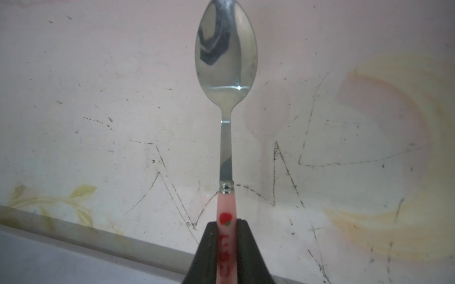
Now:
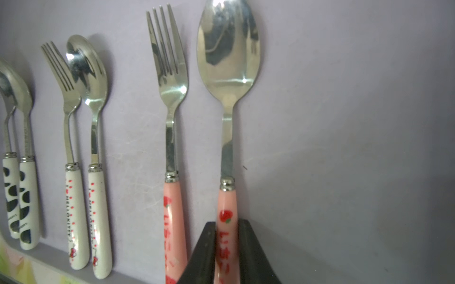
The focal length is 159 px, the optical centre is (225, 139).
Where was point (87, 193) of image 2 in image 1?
out of view
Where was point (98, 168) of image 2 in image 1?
out of view
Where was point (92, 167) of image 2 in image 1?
out of view
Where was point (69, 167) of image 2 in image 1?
out of view
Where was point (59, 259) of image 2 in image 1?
out of view
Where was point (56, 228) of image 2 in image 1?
out of view
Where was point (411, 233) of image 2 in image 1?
out of view
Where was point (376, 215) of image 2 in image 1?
out of view
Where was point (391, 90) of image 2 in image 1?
out of view
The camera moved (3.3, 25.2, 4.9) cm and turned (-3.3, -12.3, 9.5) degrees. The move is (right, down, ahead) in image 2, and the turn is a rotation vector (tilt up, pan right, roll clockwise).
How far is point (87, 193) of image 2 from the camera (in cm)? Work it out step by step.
In image 1: out of view, so can't triangulate
Estimated depth ≈ 14.3 cm
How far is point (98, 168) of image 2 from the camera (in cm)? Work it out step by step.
In image 1: out of view, so can't triangulate
Estimated depth ≈ 12.9 cm
